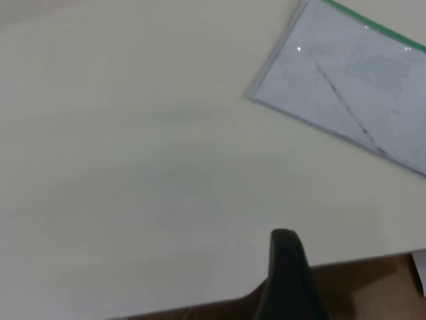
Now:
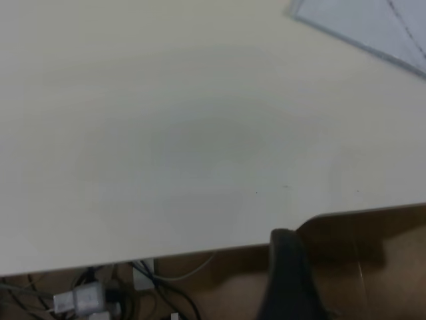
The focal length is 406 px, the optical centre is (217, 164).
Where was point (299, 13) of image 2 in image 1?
[256, 95]
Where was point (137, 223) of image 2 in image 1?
[114, 285]
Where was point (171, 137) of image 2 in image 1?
[146, 204]
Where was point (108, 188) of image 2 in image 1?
[87, 252]
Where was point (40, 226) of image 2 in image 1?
[23, 290]
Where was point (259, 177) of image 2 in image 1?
[225, 239]
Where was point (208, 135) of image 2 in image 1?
[179, 202]
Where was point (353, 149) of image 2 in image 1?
[306, 212]
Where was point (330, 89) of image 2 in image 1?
[285, 159]
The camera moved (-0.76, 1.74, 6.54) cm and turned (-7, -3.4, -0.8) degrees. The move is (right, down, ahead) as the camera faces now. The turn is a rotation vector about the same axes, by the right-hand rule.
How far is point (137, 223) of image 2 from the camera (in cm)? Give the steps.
Match in image 1: (114, 285)
Lens distortion: small
Without the rotation = (114, 285) rotated by (7, 3.4, 0.8) degrees = (141, 230)
Shift in y = 230 − 223 = 7 px, too small to triangulate
Depth ≈ 45.4 cm
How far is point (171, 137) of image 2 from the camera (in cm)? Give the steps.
Match in image 1: (146, 204)
Lens distortion: small
Without the rotation = (146, 204) rotated by (7, 3.4, 0.8) degrees = (171, 153)
Shift in y = 153 − 137 = 16 px
Pixels from centre = 153 − 164 = -11 px
Depth = (focal length × move down − pixels from centre × move ahead) / shift = (406 × 1.74 − (-11) × 6.54) / 16 = (706.44 − (-71.94)) / 16 = 778.38 / 16 = 48.6 cm
